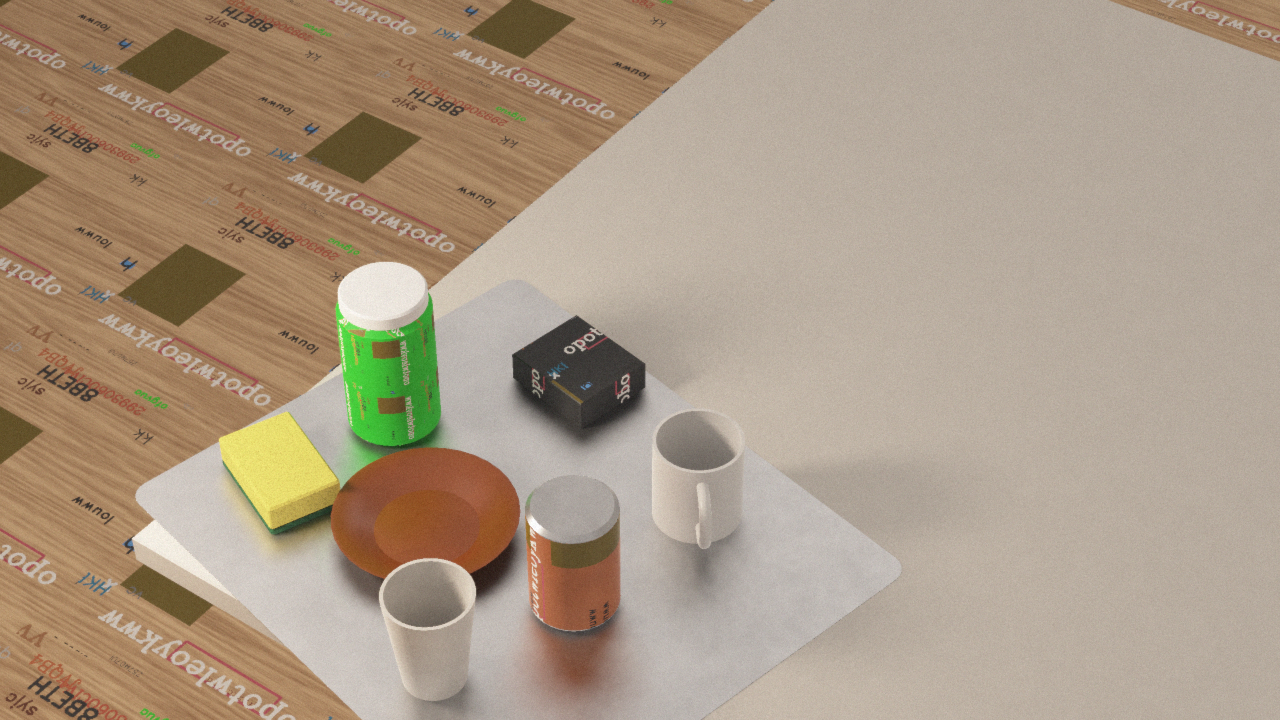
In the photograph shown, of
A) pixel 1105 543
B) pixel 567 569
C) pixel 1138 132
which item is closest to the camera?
pixel 567 569

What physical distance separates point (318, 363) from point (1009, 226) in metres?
1.268

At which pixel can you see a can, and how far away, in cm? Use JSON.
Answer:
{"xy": [573, 552], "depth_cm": 181.3}

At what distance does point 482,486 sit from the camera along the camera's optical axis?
198.3 centimetres

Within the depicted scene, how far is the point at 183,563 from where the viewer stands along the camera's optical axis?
6.350 feet

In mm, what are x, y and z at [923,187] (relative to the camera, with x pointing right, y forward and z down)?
(278, 2306, -169)

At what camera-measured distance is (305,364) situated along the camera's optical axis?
3237 millimetres

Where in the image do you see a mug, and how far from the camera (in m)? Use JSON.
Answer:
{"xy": [697, 493], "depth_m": 1.897}

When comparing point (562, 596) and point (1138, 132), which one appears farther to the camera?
point (1138, 132)

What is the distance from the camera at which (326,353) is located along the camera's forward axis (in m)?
3.254

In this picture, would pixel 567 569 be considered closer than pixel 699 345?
Yes

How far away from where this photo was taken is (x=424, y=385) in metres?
2.001

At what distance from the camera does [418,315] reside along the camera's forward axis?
6.412ft

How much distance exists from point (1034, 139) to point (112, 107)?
180.2 cm

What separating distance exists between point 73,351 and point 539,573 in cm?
158.8

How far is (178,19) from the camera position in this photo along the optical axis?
3860 millimetres

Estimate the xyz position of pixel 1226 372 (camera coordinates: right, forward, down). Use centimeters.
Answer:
(52.5, 210.7, 1.1)

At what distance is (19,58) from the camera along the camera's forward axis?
12.394 ft

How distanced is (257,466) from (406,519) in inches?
5.25
